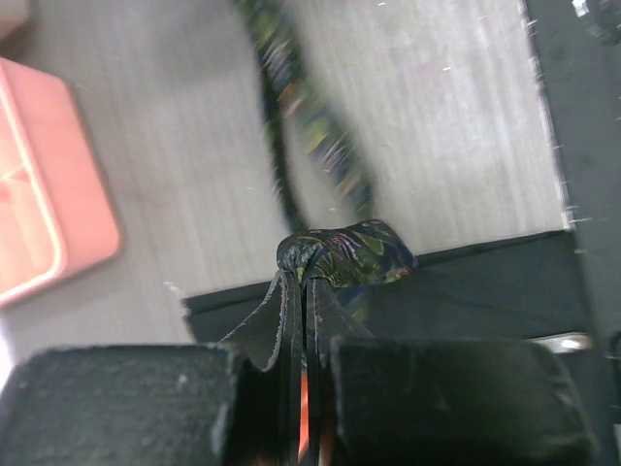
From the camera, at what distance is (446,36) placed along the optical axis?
0.29 m

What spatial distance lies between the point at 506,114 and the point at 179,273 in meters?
0.34

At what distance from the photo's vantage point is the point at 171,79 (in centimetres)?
38.6

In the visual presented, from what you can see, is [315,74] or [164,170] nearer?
[315,74]

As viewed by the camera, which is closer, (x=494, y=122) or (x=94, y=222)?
(x=494, y=122)

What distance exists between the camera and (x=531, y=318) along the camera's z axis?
0.28m

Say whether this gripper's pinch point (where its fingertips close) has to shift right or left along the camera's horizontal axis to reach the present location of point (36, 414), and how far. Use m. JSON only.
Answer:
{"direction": "left", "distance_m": 0.019}

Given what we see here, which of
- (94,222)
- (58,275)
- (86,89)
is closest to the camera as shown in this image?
(58,275)

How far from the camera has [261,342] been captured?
3.14 inches

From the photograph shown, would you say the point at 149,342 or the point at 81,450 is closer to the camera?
the point at 81,450

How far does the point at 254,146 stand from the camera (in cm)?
35.9

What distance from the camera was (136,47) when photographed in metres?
0.40

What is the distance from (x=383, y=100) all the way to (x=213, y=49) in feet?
0.58

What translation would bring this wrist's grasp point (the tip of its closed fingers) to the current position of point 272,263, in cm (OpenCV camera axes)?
(-3.4, 0.9, 21.7)

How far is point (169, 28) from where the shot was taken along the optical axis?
38.0 cm

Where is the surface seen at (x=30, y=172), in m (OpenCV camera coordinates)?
(-0.261, -0.058, 0.350)

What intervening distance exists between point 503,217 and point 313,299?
0.23 m

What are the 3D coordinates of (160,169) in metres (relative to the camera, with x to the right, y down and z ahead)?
(-0.160, -0.070, 0.403)

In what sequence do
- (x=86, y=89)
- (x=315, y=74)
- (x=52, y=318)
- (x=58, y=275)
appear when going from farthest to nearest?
(x=52, y=318) → (x=86, y=89) → (x=58, y=275) → (x=315, y=74)

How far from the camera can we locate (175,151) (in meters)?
0.39

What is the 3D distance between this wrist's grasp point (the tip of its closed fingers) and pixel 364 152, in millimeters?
199

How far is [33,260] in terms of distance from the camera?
434 mm

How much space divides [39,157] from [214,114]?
174 millimetres

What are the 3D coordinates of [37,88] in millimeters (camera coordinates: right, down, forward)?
(-284, -152, 390)

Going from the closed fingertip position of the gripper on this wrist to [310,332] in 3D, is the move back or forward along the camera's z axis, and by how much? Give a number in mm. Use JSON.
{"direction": "back", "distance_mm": 61}

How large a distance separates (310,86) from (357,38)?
0.06 metres

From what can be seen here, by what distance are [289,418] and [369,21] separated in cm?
32.2
